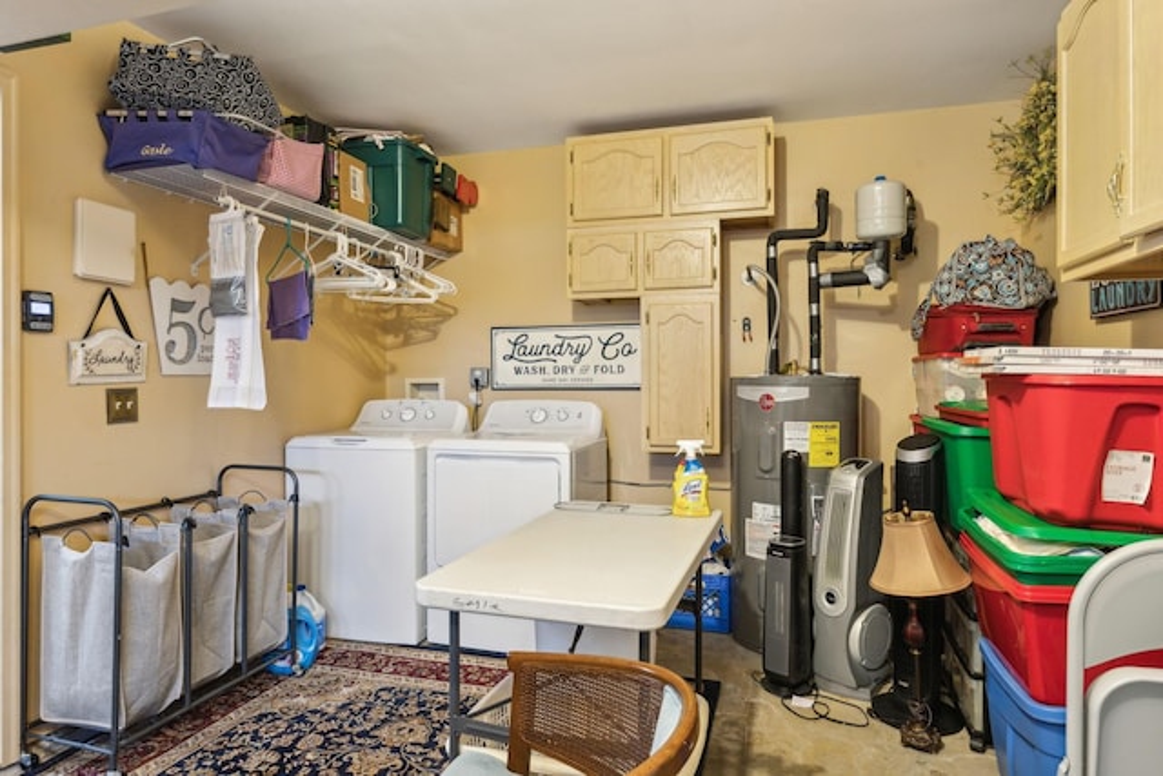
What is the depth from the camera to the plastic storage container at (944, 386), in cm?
277.1
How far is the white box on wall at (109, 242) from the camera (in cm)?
235.0
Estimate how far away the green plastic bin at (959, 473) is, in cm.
230.9
